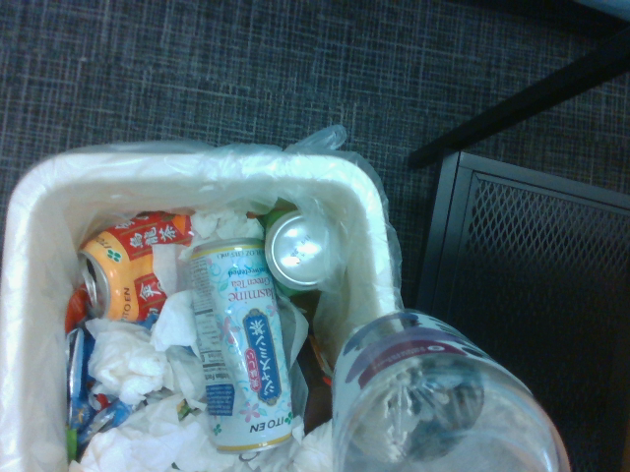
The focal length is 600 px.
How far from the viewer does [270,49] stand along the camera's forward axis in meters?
0.799

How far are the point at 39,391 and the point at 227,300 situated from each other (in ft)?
0.444

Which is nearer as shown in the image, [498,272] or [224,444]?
[224,444]

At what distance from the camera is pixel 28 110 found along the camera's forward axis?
28.97 inches

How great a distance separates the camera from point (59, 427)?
420mm

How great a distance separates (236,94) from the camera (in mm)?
788

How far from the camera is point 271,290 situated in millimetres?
458

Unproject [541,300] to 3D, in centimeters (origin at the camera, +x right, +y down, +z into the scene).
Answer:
(28.4, 8.7, 75.4)

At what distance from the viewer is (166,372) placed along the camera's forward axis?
18.56 inches

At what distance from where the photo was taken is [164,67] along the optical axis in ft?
2.530

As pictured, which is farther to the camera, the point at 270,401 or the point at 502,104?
the point at 502,104

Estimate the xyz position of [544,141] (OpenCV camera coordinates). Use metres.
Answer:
(0.335, -0.132, 0.879)

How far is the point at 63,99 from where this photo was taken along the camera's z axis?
745 mm

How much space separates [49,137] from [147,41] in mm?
171

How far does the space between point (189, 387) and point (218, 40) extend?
1.606 ft

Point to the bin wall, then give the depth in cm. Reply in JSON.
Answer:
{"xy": [366, 231], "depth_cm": 40.4}

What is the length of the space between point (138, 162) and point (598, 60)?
375 mm
